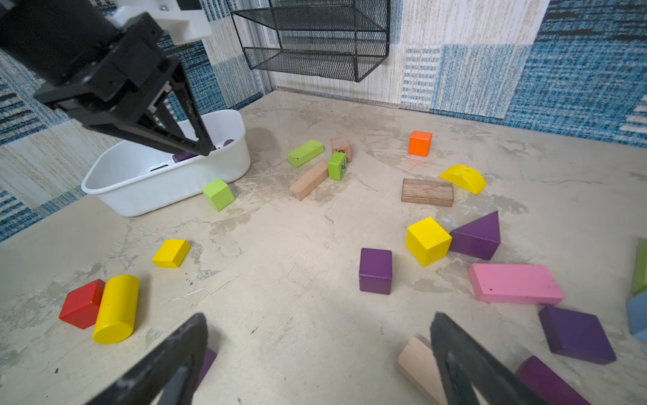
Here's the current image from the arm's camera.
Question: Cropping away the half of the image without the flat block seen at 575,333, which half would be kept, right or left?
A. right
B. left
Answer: A.

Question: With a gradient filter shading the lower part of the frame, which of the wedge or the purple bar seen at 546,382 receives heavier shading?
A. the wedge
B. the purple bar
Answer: B.

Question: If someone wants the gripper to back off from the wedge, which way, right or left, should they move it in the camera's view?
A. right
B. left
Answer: B.

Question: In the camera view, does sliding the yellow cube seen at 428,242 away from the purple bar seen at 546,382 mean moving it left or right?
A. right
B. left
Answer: B.

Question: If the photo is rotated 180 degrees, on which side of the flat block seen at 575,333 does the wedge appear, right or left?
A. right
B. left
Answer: A.

